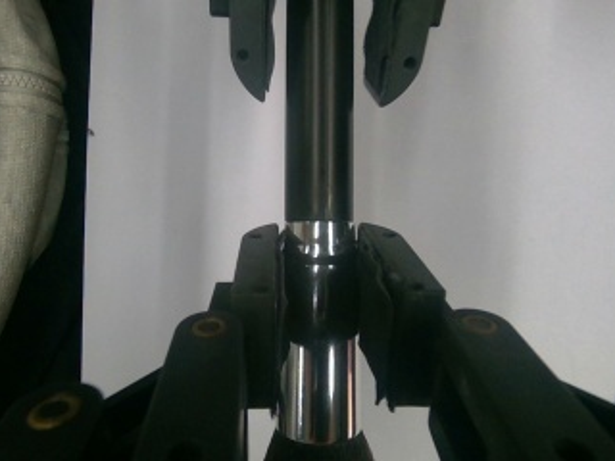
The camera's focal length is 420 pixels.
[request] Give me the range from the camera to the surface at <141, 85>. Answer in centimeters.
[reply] ~18.1 centimetres.
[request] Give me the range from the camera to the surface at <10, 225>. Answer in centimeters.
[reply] ~19.9 centimetres.
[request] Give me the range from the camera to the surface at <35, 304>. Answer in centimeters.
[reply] ~23.3 centimetres.
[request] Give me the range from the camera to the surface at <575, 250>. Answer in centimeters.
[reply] ~21.0 centimetres.
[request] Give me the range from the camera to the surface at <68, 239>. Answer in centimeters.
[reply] ~22.9 centimetres.
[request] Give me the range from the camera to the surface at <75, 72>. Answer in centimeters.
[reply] ~24.5 centimetres.
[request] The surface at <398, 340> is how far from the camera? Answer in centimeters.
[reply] ~7.4 centimetres.
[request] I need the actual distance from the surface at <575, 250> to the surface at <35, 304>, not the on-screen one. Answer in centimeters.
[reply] ~29.2 centimetres.
